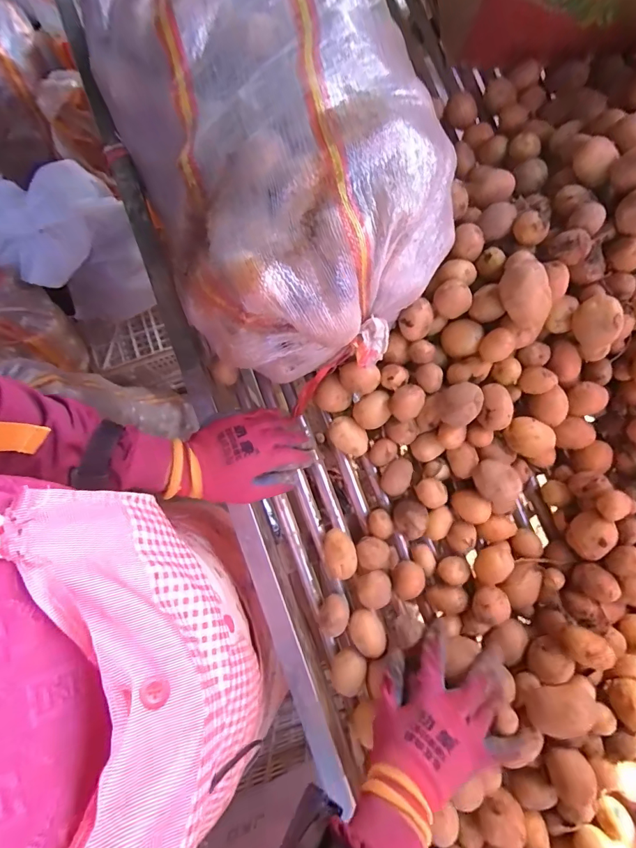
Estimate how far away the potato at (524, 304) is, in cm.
43.4
